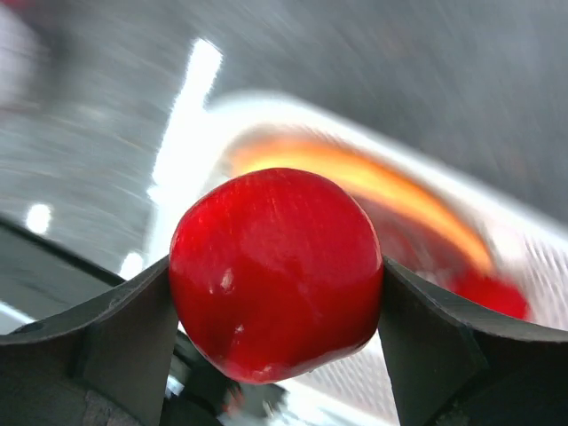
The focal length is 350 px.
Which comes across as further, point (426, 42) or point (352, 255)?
point (426, 42)

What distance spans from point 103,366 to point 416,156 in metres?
0.321

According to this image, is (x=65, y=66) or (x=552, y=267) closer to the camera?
(x=552, y=267)

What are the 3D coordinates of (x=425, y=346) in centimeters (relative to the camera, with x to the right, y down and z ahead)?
(3.9, 3.6, 9.3)

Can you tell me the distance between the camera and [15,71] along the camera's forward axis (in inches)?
14.83

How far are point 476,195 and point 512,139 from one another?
6.1 centimetres

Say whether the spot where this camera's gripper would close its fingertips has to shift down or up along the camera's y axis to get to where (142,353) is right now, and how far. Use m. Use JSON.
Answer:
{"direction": "down", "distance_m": 0.021}

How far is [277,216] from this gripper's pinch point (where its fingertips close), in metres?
0.043

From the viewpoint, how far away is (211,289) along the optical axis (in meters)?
0.106

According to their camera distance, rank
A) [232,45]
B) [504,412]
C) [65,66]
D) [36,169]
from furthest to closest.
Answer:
[36,169], [65,66], [232,45], [504,412]

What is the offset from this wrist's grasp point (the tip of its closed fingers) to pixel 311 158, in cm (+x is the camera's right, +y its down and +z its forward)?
(2.9, -7.3, 17.9)

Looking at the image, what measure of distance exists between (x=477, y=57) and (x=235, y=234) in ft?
1.003

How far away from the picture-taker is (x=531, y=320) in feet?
1.083

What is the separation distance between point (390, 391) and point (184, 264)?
0.351 metres

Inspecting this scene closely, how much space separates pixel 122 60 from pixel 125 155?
9.8 centimetres

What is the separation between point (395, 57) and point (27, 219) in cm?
46.8

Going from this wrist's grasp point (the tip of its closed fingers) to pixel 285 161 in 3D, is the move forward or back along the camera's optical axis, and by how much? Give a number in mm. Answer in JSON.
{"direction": "forward", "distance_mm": 185}

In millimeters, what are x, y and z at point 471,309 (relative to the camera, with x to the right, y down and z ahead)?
(48, 24, 87)

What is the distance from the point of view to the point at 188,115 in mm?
360

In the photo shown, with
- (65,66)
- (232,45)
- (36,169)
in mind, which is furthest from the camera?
(36,169)

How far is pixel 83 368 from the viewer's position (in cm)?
7.2

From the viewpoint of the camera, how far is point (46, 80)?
374 millimetres

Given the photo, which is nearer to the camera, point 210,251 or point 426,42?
point 210,251

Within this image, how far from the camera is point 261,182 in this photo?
0.121 m

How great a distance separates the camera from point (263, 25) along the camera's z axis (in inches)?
12.69

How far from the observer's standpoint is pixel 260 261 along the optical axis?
10.5cm

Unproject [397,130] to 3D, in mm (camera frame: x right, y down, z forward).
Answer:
(110, -80, 331)
